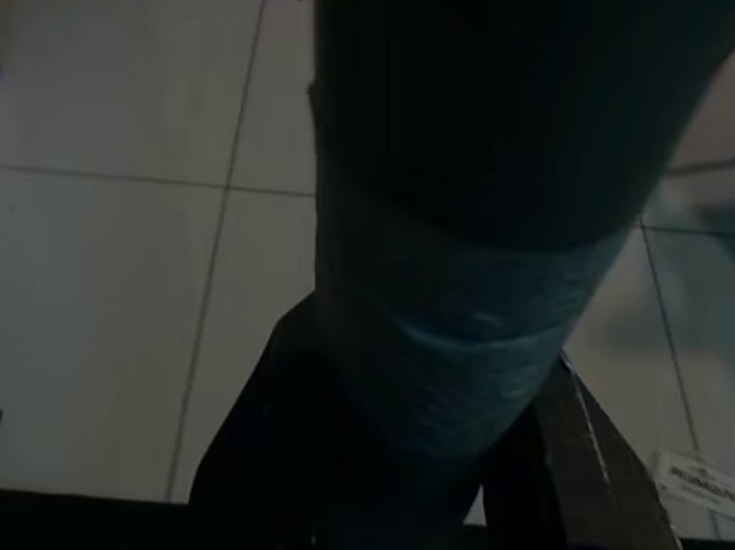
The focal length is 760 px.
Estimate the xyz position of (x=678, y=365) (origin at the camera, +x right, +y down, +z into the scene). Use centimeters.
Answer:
(35.2, 10.2, 85.8)

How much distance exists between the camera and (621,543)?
0.064 m

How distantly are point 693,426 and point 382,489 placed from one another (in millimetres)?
835

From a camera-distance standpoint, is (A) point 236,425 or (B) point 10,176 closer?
(A) point 236,425

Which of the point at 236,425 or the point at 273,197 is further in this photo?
the point at 273,197

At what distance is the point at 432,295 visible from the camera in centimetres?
5.7

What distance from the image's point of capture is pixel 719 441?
2.669 ft

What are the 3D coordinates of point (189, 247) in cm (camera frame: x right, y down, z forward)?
(-20.4, -3.2, 86.4)

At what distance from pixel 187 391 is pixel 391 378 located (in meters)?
0.740

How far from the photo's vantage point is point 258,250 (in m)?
0.873

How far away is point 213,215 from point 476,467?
33.18 inches

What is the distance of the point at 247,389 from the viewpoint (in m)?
0.076

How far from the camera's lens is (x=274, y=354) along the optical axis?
0.080m

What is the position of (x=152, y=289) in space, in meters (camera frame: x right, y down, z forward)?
(-0.236, 0.016, 0.829)

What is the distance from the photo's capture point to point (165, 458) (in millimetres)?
732

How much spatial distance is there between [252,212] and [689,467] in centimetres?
55.9

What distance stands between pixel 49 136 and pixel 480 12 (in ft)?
3.202

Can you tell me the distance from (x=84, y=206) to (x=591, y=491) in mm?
886

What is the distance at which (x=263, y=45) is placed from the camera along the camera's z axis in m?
1.071

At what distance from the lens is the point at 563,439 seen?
7.2 cm

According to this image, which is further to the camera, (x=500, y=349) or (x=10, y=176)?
(x=10, y=176)
